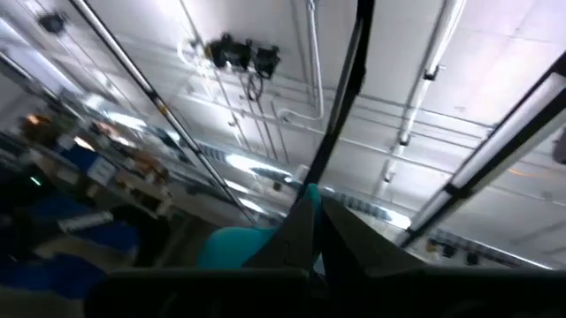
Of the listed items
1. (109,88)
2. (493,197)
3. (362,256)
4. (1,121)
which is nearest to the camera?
(362,256)

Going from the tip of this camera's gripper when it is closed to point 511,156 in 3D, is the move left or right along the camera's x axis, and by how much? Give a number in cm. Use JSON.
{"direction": "right", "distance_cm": 119.9}

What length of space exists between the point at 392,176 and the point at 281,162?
1.64 metres

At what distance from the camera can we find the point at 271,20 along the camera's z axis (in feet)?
7.91

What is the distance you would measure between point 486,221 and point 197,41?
3875mm

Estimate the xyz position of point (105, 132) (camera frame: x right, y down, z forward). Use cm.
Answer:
(-170.7, -28.2, 273.0)

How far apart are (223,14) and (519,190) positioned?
3307 mm

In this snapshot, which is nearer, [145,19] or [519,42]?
[519,42]

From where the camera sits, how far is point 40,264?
8.545 ft

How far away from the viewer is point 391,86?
8.308ft

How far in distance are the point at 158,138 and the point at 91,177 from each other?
1.92 metres

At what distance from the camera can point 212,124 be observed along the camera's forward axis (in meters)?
4.24

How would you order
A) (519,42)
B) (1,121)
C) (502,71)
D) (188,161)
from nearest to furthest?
1. (519,42)
2. (502,71)
3. (1,121)
4. (188,161)

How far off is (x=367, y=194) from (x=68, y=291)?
363.8cm

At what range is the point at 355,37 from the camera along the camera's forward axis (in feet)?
2.52

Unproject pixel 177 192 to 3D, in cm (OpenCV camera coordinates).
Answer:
(-219.6, 63.2, 590.1)

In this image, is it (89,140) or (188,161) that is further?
(188,161)

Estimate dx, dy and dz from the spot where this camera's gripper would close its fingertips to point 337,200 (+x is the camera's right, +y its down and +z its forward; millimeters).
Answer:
(776, 551, 4124)

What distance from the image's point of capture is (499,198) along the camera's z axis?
9.897 feet

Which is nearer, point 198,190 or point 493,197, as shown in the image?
point 493,197

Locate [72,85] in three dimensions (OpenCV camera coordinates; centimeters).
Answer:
(-283.9, -102.7, 382.5)

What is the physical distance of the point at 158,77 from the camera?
360.9 cm

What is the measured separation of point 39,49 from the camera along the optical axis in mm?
3508

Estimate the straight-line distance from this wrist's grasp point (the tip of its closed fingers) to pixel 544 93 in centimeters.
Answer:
160.7

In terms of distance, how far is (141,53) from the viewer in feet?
10.87

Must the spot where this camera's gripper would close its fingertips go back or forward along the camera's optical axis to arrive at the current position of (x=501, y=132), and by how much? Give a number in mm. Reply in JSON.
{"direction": "forward", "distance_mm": 1357}

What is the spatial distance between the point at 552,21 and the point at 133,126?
14.460 ft
